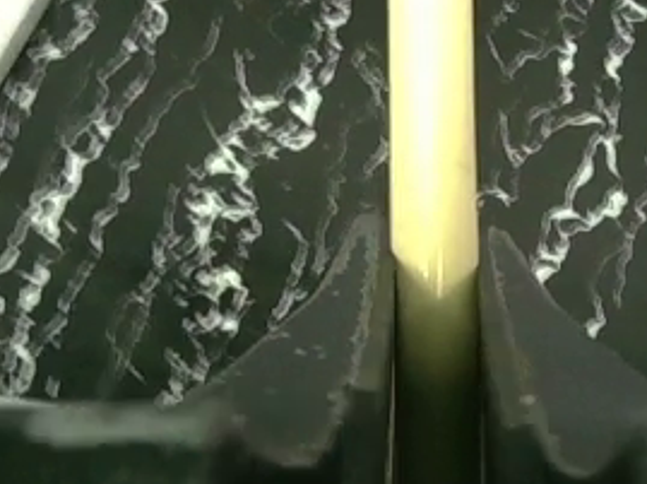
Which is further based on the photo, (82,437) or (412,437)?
(412,437)

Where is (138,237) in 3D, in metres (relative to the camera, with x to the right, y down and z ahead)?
(-0.118, -0.005, 0.637)

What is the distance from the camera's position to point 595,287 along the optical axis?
0.58 m

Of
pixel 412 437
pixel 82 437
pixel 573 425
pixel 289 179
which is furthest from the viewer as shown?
pixel 289 179

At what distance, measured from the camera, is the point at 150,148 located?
663 mm

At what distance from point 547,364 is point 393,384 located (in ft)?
0.08

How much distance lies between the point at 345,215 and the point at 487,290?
1.684 ft

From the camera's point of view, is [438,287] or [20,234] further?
[20,234]

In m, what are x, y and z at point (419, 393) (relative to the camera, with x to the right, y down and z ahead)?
(0.012, 0.018, 0.114)

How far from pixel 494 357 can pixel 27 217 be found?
0.60 metres

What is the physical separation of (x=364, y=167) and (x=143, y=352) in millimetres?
182

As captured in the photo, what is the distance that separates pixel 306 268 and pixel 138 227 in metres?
0.12

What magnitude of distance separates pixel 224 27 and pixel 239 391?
63.5 centimetres

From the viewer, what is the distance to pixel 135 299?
620mm

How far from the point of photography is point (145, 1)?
0.71 meters

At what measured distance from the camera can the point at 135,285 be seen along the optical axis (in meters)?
0.62

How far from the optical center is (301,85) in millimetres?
669

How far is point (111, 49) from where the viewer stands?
0.70m

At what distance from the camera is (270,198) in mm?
636

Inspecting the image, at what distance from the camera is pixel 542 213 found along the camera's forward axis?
60.9 centimetres

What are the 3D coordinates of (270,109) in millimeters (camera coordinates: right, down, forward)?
(-36, -93, 663)

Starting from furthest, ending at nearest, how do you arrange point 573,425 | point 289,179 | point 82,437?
point 289,179
point 573,425
point 82,437

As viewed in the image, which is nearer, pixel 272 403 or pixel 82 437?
pixel 82 437
